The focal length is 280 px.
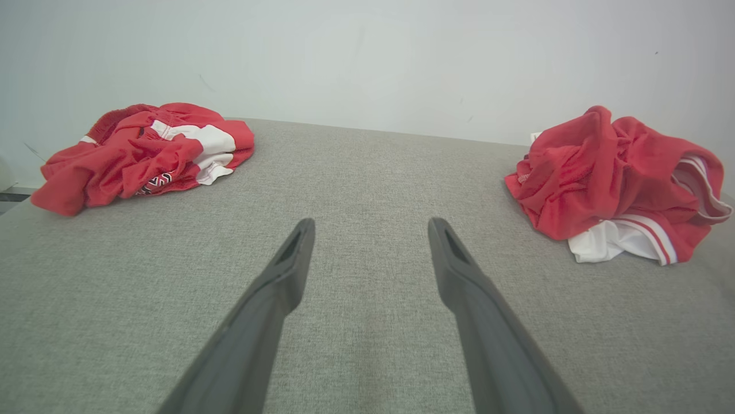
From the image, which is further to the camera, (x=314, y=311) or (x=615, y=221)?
(x=615, y=221)

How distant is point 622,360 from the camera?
0.187m

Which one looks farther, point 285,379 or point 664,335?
point 664,335

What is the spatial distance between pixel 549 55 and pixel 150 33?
0.818 metres

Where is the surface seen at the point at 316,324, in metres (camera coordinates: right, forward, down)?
(-0.034, 0.183, 0.070)

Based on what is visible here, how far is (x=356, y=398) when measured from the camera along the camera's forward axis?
15.7cm

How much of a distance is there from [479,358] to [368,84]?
620 millimetres

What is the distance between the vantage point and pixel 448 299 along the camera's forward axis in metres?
0.086

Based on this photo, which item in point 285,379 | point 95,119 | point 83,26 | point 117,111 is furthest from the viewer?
point 95,119

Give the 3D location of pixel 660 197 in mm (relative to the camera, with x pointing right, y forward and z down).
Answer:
(268, 241, -19)

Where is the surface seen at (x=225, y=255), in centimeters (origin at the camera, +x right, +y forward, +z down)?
(-11.1, 21.5, 2.8)

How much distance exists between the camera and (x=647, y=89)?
612 mm

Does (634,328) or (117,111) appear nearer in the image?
(634,328)

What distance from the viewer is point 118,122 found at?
32.9 centimetres

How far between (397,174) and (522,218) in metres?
0.142

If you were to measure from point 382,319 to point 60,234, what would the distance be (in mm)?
273

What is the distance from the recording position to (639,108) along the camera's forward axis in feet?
2.092

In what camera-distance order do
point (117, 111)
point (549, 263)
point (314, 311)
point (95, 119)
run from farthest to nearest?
point (95, 119)
point (117, 111)
point (549, 263)
point (314, 311)

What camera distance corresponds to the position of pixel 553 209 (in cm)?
26.3

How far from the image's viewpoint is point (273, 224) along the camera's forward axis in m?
0.244

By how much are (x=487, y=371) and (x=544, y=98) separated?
0.741m

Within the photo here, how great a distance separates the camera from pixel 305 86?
59.2 centimetres

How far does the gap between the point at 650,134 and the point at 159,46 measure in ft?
2.622
